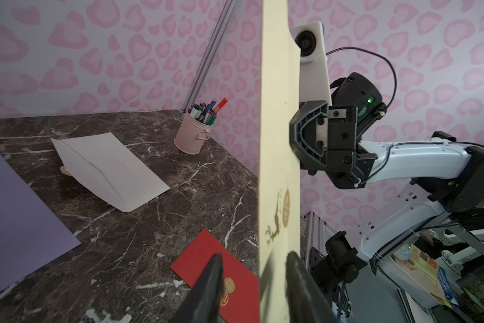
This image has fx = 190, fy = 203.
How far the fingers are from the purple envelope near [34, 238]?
0.361 m
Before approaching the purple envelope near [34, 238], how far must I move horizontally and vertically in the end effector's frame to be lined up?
left 0.313 m; down 0.128 m
